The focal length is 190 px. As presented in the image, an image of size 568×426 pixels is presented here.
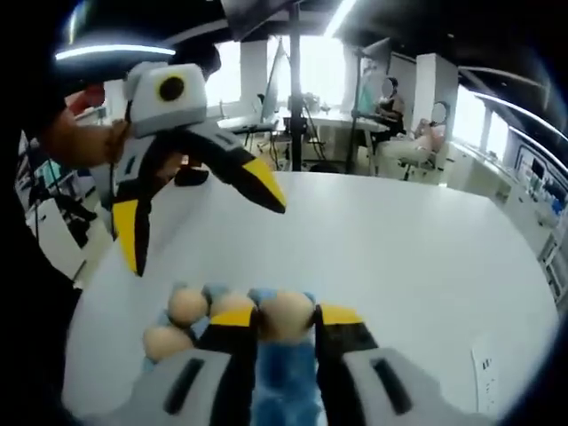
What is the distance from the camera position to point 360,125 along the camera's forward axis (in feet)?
5.044

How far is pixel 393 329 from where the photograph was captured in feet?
0.491

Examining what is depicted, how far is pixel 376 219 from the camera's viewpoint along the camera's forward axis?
306 millimetres

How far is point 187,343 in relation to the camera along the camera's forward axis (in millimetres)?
109

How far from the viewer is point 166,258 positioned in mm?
225

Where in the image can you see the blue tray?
[289,380]

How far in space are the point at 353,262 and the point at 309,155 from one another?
2.547 m

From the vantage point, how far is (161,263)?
21.8 centimetres

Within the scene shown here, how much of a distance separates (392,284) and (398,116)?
88.21 inches

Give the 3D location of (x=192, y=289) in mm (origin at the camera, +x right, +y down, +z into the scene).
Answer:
(-88, 66, 148)

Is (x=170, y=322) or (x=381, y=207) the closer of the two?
(x=170, y=322)

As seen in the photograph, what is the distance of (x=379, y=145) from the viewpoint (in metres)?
1.750

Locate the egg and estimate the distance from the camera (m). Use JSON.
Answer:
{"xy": [287, 320], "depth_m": 0.096}

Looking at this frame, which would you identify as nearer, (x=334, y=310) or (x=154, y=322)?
(x=334, y=310)

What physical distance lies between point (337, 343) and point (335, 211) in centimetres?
27.9

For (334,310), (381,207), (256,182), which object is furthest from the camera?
(381,207)

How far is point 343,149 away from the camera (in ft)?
6.814

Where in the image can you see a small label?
[485,363]

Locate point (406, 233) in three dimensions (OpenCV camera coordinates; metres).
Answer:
(0.209, 0.026, 0.274)

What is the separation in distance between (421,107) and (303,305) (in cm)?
428.4
